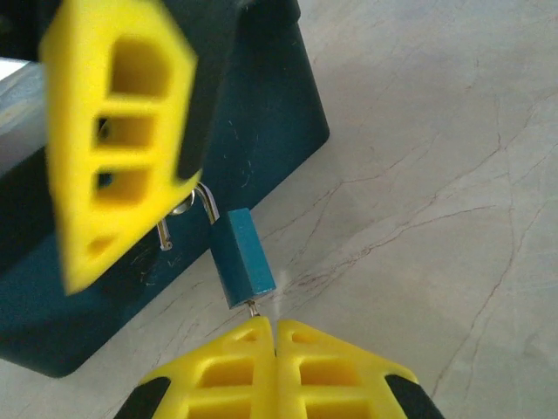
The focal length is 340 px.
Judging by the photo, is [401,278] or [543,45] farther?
[543,45]

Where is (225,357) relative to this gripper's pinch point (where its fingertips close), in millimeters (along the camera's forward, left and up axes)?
(-21, 11, 4)

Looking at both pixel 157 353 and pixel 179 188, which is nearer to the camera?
pixel 179 188

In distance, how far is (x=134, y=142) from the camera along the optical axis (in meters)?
0.066

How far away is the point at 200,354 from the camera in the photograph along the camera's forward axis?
72 mm

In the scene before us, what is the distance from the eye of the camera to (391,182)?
0.462ft

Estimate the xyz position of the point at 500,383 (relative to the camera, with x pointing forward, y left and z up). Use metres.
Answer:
(0.086, -0.058, -0.044)

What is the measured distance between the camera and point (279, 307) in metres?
0.121

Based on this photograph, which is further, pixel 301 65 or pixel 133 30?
pixel 301 65

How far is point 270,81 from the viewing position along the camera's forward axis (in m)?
0.134

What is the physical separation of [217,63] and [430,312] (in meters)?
0.091

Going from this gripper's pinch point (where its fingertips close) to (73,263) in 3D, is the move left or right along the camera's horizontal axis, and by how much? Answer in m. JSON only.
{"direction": "left", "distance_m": 0.042}

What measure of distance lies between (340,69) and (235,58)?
0.113 m

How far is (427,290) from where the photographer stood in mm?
107

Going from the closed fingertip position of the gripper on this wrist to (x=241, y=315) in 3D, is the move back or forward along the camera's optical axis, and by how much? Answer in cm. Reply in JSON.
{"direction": "forward", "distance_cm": 3.2}

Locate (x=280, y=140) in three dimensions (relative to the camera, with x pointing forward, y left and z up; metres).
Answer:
(0.152, -0.003, 0.031)

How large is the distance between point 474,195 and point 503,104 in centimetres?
5.4

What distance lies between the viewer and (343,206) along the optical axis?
14.1cm

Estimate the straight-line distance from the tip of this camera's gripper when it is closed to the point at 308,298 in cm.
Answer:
3.0

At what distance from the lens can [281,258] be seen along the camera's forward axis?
13.5 cm

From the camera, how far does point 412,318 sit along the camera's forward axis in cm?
10.3

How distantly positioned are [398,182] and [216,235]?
0.259 ft

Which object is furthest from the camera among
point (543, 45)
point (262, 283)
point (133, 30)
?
point (543, 45)

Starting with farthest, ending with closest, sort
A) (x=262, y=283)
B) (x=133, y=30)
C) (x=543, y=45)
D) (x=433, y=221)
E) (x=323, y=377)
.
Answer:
(x=543, y=45)
(x=433, y=221)
(x=262, y=283)
(x=323, y=377)
(x=133, y=30)

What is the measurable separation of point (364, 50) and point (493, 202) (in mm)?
142

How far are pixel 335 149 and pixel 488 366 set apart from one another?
10.7 cm

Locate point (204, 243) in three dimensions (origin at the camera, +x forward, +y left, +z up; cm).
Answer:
(14.9, 3.0, -1.4)
